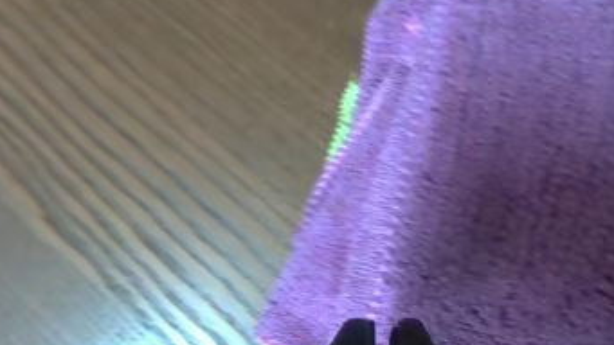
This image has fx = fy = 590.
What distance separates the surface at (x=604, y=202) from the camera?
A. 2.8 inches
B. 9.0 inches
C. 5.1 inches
C. 5.1 inches
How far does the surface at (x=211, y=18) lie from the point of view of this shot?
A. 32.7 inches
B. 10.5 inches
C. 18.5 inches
B. 10.5 inches
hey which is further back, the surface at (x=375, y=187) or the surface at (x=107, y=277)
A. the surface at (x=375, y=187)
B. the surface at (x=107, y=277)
B. the surface at (x=107, y=277)
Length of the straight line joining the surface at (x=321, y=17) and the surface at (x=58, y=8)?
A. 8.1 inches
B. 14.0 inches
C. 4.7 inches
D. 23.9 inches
C. 4.7 inches
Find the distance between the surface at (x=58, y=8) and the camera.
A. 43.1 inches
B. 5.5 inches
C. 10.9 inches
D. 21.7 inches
C. 10.9 inches
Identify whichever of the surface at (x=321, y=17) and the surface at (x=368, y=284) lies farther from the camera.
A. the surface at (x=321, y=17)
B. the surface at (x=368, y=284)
A. the surface at (x=321, y=17)
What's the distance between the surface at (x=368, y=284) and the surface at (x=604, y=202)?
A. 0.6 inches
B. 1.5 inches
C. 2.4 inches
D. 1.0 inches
C. 2.4 inches
